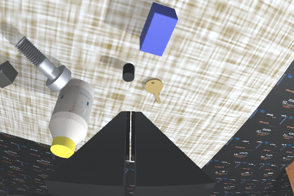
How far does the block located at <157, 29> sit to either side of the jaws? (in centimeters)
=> right 2.8 centimeters
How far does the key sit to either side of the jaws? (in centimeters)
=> right 3.3 centimeters
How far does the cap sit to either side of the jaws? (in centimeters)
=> left 0.4 centimeters
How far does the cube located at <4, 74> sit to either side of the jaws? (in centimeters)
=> left 18.4 centimeters
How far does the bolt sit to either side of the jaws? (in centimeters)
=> left 11.3 centimeters
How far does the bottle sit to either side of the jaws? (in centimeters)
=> left 7.6 centimeters
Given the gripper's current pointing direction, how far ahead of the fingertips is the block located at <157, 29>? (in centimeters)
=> 14.3 centimeters
